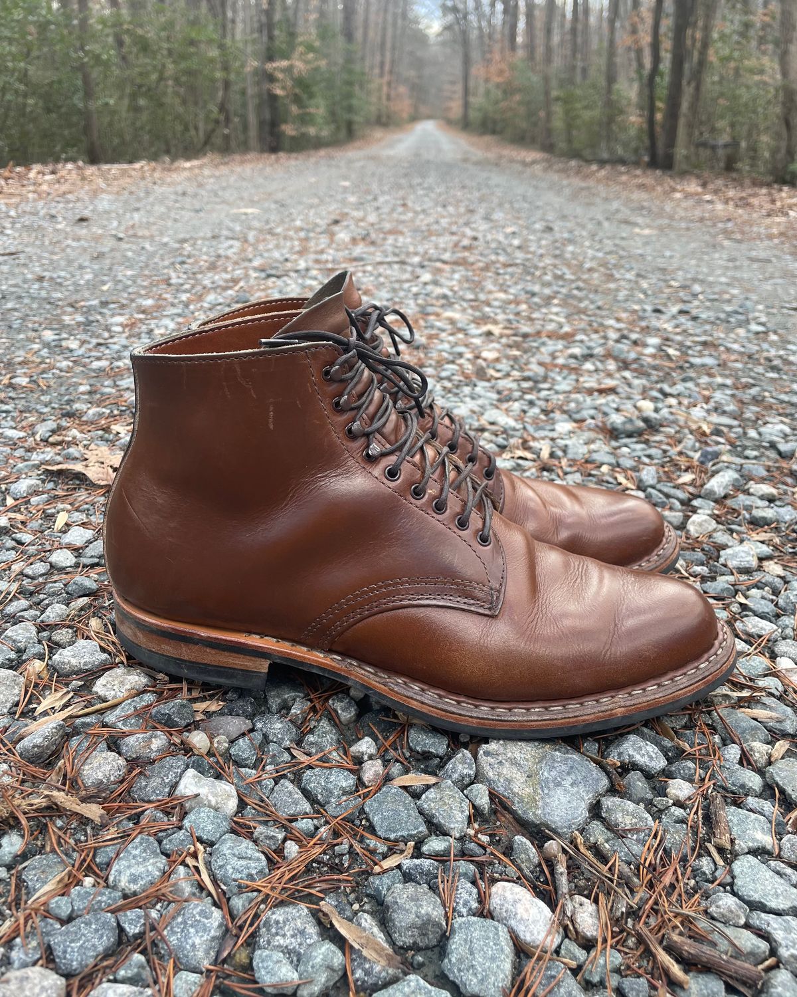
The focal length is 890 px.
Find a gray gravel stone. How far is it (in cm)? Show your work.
Location: (542, 783)
Endpoints: (477, 755), (593, 805)
Apparent size = √((593 − 477)² + (805 − 755)²) = 126 px
Real size ≈ 5.5 cm
Depth = focal length × real size ÷ apparent size = 890 × 5.5 ÷ 126 = 38.8 cm
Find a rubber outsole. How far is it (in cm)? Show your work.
Location: (410, 692)
Endpoints: (125, 647), (708, 692)
Apparent size = √((708 − 125)² + (692 − 647)²) = 585 px
Real size ≈ 27.4 cm
Depth = focal length × real size ÷ apparent size = 890 × 27.4 ÷ 585 = 41.7 cm
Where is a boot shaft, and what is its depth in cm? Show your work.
Location: (276, 498)
Endpoints: (135, 424), (494, 612)
Apparent size = √((494 − 135)² + (612 − 424)²) = 405 px
Real size ≈ 18.7 cm
Depth = focal length × real size ÷ apparent size = 890 × 18.7 ÷ 405 = 41.1 cm
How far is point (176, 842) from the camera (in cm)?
35.9
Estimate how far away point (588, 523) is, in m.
0.523
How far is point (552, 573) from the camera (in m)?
0.429
